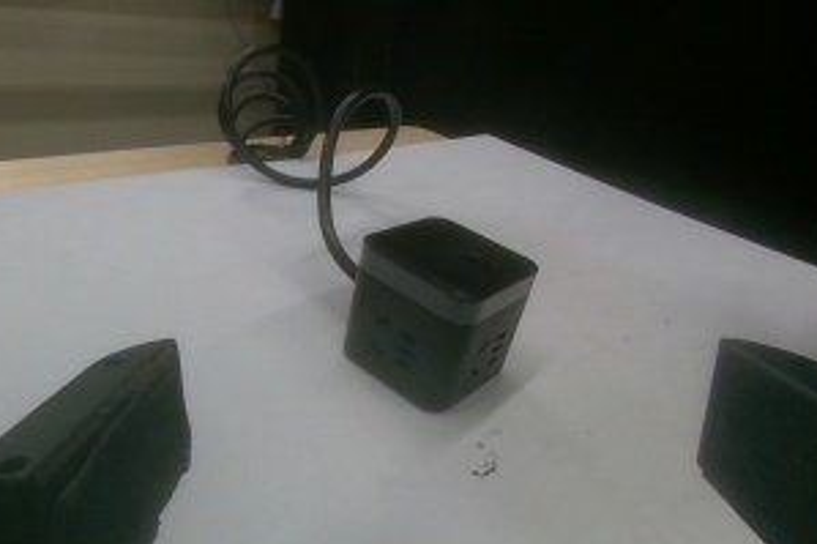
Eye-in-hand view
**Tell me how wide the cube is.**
0.073 meters.

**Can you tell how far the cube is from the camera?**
0.225 meters.

